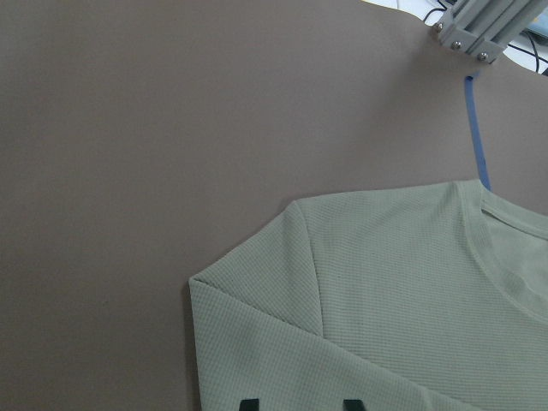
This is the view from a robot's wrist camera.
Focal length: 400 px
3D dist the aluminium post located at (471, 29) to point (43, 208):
399 mm
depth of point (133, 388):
189 mm
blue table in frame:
false
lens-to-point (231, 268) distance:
230 mm
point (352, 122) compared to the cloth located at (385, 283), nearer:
the cloth located at (385, 283)
